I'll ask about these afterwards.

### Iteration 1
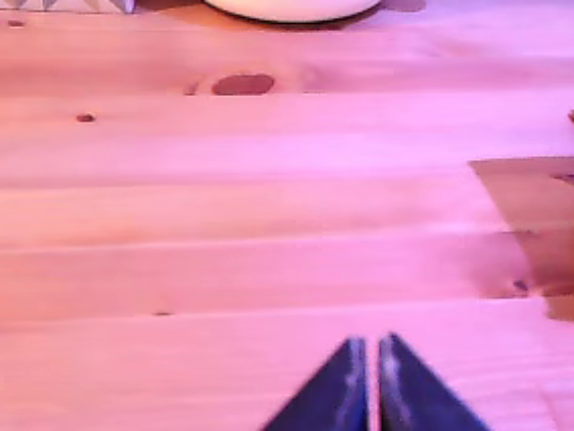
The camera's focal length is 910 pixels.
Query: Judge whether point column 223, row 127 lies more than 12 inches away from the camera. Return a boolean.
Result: true
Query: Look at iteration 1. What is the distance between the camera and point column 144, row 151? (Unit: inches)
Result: approx. 17.5 inches
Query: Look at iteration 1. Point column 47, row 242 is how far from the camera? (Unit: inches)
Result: approx. 15.1 inches

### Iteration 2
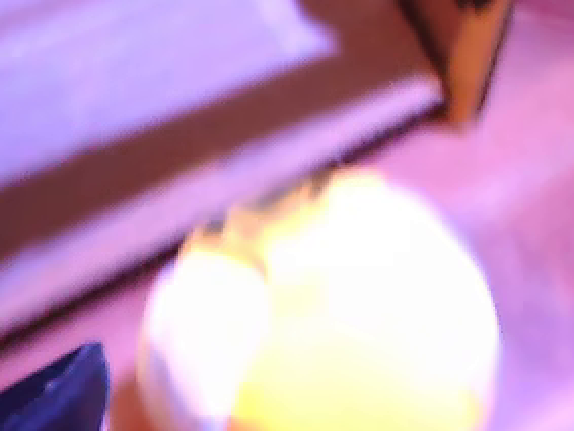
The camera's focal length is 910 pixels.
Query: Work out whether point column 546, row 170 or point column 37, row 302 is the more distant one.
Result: point column 546, row 170
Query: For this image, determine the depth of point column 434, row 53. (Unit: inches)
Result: approx. 8.3 inches
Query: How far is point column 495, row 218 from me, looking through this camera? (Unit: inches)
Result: approx. 7.8 inches
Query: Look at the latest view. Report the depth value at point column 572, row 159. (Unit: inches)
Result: approx. 8.3 inches
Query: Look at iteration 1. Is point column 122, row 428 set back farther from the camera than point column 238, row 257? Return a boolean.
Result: false
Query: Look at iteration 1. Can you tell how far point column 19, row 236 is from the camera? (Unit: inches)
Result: approx. 15.3 inches
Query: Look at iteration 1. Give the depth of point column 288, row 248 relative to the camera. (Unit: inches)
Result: approx. 15.1 inches
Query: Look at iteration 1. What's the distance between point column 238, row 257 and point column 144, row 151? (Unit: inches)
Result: approx. 3.8 inches
